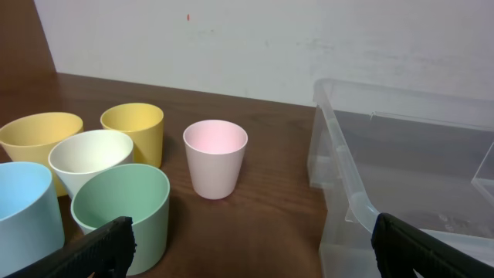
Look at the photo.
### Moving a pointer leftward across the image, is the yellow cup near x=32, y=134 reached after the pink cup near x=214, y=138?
yes

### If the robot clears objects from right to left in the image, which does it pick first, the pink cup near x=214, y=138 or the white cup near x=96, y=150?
the pink cup

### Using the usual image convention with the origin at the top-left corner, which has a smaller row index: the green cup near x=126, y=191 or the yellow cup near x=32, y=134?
the yellow cup

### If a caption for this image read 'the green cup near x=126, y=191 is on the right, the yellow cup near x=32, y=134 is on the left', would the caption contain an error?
no

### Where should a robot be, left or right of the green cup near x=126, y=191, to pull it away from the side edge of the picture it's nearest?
right

